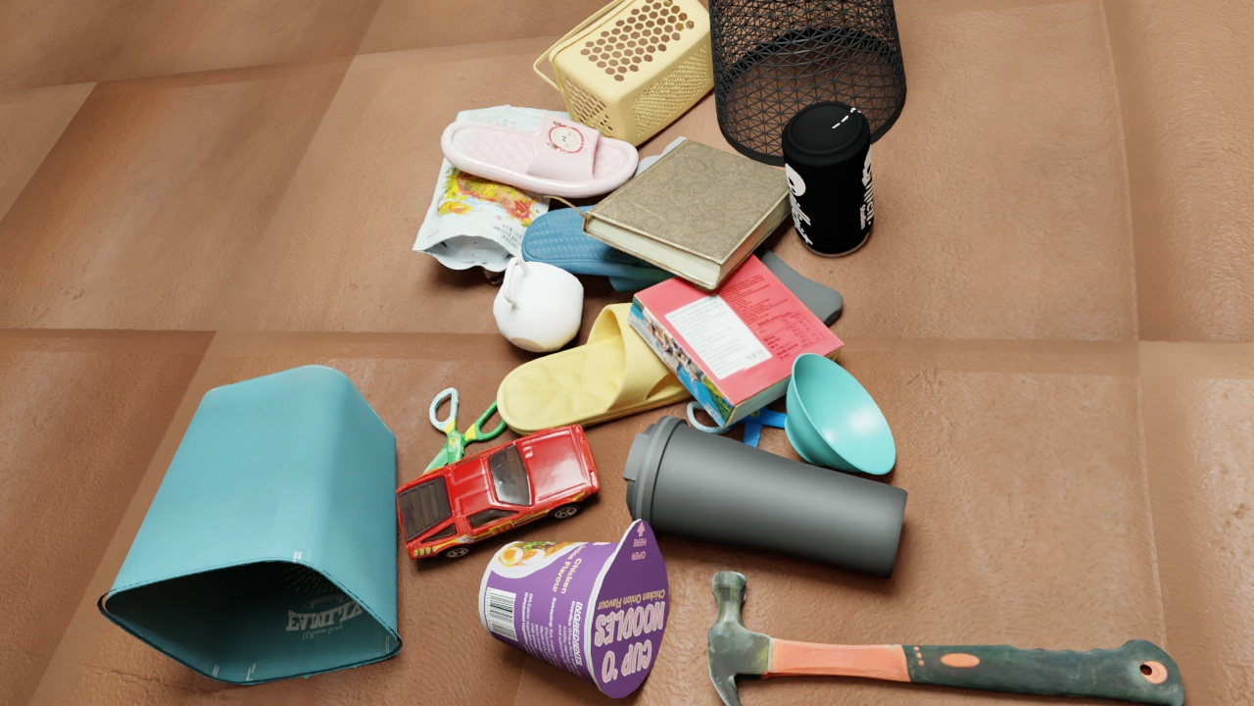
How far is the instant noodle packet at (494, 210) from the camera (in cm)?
104.3
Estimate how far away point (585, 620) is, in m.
0.674
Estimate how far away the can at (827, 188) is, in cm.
87.5
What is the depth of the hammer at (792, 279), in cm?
95.0
